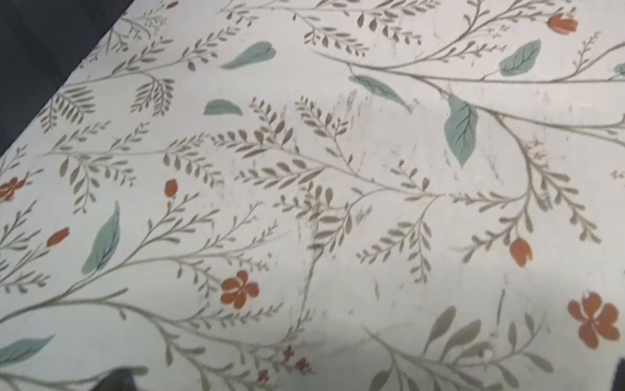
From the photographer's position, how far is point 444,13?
0.853ft

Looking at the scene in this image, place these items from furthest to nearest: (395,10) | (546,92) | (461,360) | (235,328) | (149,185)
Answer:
(395,10) > (149,185) > (546,92) > (235,328) > (461,360)

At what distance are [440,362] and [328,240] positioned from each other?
61 mm

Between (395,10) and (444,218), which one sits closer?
(444,218)

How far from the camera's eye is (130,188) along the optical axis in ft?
0.794

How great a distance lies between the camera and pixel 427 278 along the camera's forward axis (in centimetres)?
18.1

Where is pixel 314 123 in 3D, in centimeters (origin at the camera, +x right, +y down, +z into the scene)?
(0.2, -3.4, 23.7)

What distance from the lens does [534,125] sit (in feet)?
0.669

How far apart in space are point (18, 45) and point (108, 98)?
0.345 ft

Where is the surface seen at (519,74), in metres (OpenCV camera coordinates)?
(0.103, -0.056, 0.223)

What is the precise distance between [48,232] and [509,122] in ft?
0.699

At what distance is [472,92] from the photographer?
22.3 cm

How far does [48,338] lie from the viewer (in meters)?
0.208

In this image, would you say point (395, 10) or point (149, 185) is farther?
point (395, 10)

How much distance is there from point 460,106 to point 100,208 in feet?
0.566

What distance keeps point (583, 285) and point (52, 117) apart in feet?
0.908

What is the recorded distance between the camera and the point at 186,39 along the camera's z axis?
0.302m

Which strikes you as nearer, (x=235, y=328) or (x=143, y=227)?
(x=235, y=328)

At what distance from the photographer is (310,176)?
22.0 centimetres

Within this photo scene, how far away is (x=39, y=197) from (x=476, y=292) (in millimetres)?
206

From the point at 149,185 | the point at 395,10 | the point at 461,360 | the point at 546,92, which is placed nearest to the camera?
the point at 461,360

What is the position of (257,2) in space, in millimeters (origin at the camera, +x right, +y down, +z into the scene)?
(-34, -118, 307)

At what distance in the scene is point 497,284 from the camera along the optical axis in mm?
172
